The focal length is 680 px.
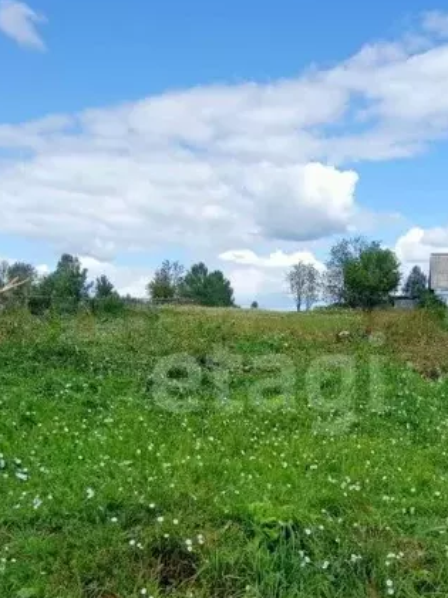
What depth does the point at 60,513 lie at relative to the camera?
4.17 meters

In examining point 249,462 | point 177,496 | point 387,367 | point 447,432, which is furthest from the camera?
point 387,367

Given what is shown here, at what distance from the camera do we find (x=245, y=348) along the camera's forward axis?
11.9 metres

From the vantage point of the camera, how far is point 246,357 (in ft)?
35.6

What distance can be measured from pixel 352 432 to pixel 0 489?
328 cm

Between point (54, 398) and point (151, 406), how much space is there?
106 centimetres

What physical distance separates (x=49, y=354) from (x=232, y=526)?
607 centimetres

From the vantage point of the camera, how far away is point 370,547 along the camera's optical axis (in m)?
3.69

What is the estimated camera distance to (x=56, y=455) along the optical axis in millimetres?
5360

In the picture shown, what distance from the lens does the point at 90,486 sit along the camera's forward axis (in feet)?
15.0

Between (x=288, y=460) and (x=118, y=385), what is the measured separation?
3.34 meters

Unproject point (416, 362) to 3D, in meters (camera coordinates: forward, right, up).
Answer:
(11.12, 3.21, -1.07)

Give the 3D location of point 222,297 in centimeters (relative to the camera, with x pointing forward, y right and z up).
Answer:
(6928, -8, 0)

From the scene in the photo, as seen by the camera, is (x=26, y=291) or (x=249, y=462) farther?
(x=26, y=291)

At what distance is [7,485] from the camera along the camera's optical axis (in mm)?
4694

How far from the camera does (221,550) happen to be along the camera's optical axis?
12.1 feet

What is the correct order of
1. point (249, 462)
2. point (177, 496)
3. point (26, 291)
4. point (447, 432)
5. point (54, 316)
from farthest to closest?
point (26, 291), point (54, 316), point (447, 432), point (249, 462), point (177, 496)

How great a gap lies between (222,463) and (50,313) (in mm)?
9697

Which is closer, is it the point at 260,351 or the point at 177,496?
the point at 177,496

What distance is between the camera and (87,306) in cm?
1703

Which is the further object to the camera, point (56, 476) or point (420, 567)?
point (56, 476)

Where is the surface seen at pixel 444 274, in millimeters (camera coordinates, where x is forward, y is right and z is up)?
(53647, 17590, 1872)

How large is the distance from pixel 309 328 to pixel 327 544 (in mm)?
11237
